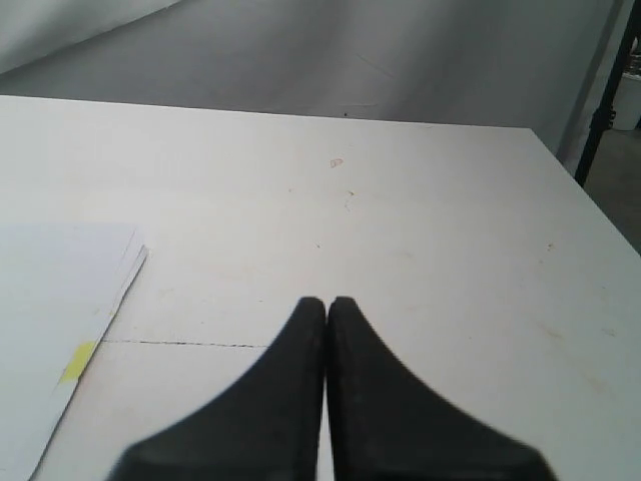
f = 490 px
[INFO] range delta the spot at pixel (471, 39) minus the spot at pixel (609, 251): 46.9 cm
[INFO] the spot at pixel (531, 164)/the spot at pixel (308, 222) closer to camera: the spot at pixel (308, 222)
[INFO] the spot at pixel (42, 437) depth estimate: 27.1 cm
